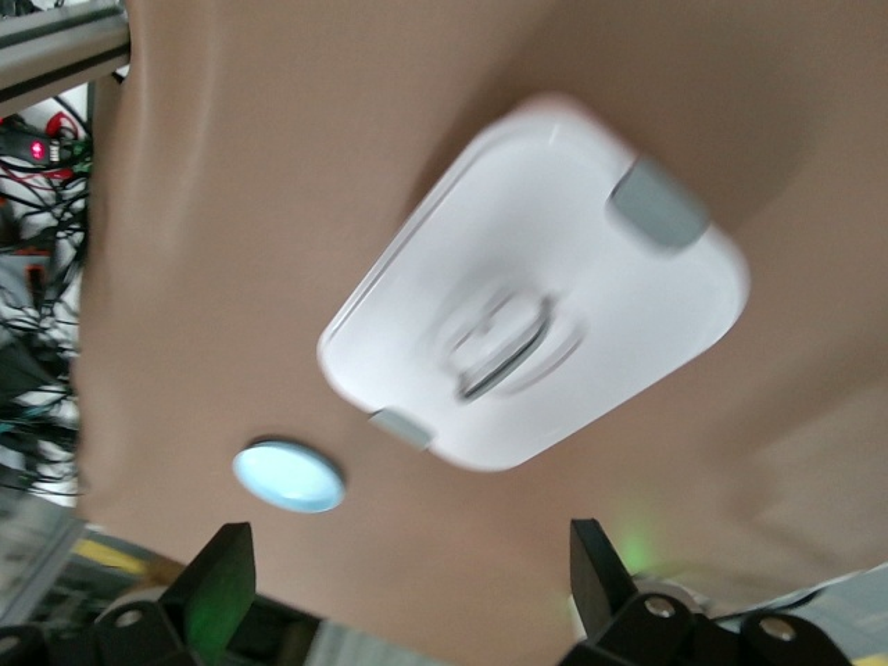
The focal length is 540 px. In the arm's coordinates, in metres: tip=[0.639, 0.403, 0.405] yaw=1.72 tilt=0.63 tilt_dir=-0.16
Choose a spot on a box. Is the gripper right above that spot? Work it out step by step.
Box: pixel (534, 283)
Where the gripper would land: (508, 182)
Error right in the image ≈ 0.025 m
Error up in the image ≈ -0.077 m
Image right, in the arm's axes = (cos(yaw), sin(yaw)) = (cos(1.72), sin(1.72)) = (-0.149, 0.989)
Image up, in the arm's axes = (-sin(yaw), cos(yaw)) = (-0.989, -0.149)
Move = error right × image right + error up × image up = 0.025 × (-0.149, 0.989) + (-0.077) × (-0.989, -0.149) = (0.072, 0.036) m
New position = tip + move = (0.639, 0.403) + (0.072, 0.036) = (0.711, 0.439) m
Distance to move = √(0.072² + 0.036²) = 0.080 m
Lined up (within 0.02 m)? 0.080 ≥ 0.02, so no
